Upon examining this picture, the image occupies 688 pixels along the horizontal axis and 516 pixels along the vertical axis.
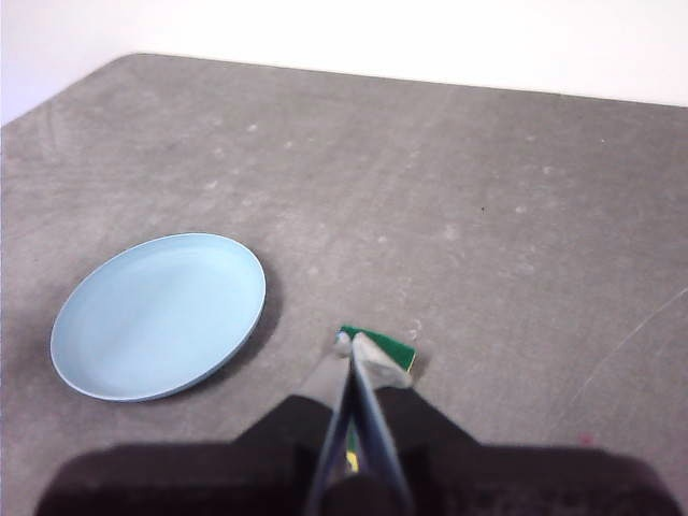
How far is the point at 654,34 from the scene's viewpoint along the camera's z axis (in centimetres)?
62.2

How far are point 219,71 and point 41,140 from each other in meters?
0.318

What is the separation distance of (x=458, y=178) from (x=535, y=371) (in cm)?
27.3

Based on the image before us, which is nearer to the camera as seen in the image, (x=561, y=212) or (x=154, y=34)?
(x=561, y=212)

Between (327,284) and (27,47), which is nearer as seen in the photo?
(327,284)

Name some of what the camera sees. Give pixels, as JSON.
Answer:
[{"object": "cloth", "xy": [389, 348]}]

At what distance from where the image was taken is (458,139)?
66.2 cm

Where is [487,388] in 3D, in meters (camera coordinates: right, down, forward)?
(0.111, 0.109, 0.399)

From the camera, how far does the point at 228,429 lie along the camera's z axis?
1.299 feet

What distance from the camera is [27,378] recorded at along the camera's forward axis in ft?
1.470

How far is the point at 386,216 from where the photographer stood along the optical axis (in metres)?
0.564

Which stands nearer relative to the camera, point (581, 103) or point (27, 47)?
point (581, 103)

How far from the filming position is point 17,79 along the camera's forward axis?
3.159 ft

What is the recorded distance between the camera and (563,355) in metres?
0.414

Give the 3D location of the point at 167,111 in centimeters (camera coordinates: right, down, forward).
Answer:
(-30.4, -23.9, 80.0)

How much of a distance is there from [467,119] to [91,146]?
56.2 cm

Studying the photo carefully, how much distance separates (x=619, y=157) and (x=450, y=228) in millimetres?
243

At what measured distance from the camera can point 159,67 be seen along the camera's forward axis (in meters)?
0.932
